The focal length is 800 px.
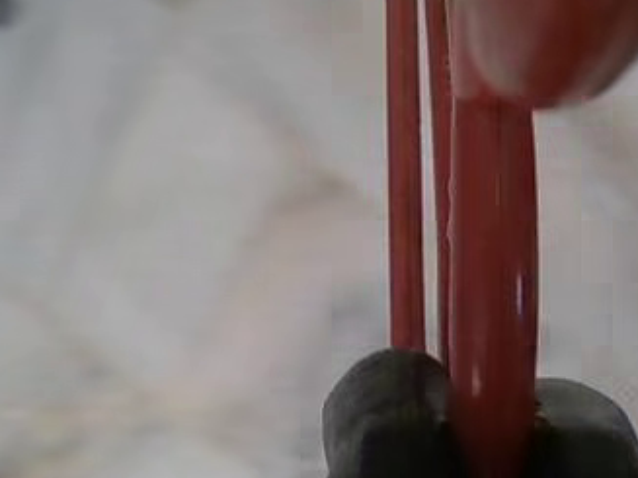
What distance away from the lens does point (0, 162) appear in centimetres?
86.1

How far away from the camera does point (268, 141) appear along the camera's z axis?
69.8 cm

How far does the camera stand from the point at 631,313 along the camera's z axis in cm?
61.1

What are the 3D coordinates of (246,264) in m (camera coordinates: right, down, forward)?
(-0.063, 0.024, 0.711)

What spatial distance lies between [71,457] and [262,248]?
31.6cm

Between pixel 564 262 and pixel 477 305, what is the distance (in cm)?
57.9

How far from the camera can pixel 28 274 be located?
84.1 centimetres

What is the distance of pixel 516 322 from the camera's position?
0.073 meters

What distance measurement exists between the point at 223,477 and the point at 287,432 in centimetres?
8.9

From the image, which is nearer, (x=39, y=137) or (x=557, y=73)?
(x=557, y=73)

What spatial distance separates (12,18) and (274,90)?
1.103 feet

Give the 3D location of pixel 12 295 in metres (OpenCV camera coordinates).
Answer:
(-0.314, 0.060, 0.847)

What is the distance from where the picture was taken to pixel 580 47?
0.080 m

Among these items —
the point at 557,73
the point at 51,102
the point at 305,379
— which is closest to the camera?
the point at 557,73

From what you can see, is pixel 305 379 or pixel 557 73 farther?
pixel 305 379

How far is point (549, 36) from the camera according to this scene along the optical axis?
81 millimetres

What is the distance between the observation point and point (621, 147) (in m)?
0.608
